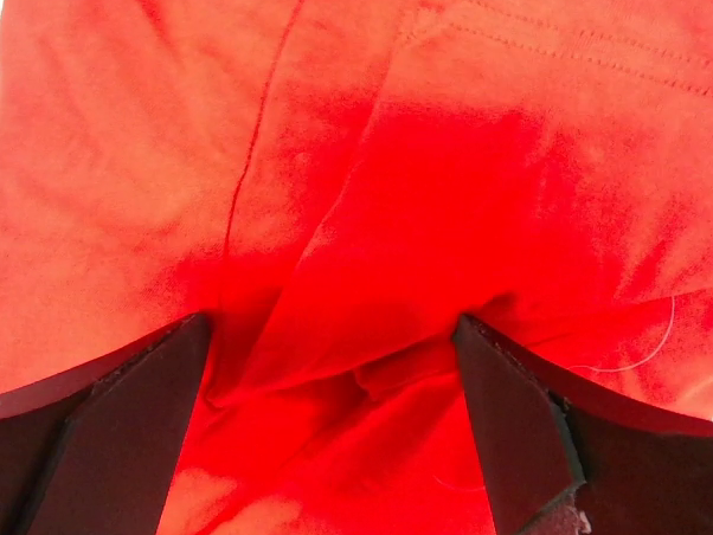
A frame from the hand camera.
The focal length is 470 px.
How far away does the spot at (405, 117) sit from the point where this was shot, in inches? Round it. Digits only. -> 5
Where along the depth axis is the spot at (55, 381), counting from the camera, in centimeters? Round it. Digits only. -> 9
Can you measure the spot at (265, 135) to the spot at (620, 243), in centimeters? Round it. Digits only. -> 11
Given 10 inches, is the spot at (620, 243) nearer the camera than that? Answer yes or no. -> yes
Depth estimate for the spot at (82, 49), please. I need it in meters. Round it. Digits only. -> 0.14
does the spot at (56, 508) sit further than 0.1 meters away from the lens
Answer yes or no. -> no
